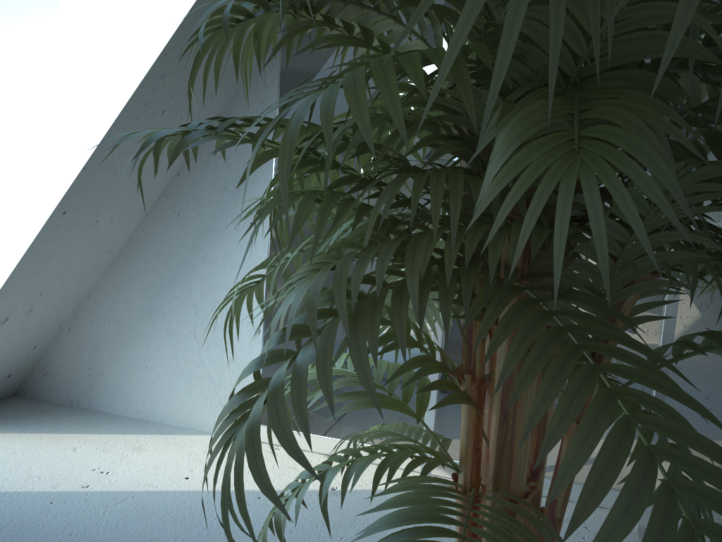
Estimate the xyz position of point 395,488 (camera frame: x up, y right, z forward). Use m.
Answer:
(-0.22, 0.03, 0.63)

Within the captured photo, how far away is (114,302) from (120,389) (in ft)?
1.04

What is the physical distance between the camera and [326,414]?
6.74 ft

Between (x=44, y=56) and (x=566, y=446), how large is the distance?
1715 millimetres

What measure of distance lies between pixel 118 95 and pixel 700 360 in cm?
217

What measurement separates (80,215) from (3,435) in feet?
2.55

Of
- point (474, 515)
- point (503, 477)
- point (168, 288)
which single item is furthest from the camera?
point (168, 288)

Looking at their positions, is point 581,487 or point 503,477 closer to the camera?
point 503,477

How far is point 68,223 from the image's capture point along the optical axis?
1858mm

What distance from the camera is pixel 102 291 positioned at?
88.8 inches

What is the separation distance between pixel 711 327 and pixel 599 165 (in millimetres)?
2191

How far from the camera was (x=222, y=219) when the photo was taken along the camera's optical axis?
6.90 ft

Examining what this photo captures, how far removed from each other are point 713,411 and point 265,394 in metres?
2.25

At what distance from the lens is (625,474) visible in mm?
1812

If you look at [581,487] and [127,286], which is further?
[127,286]

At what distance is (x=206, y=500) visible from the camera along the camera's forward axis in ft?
5.55

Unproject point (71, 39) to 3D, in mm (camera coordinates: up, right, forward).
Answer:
(630, -787, 1700)

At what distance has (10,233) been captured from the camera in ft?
5.93

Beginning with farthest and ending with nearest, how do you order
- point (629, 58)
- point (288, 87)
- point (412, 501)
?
point (288, 87) → point (412, 501) → point (629, 58)

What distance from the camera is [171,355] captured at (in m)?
2.20

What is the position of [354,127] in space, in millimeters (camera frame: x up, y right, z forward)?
(161, -8, 704)

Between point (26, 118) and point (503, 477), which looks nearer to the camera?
point (503, 477)

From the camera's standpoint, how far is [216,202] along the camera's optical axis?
2.10m
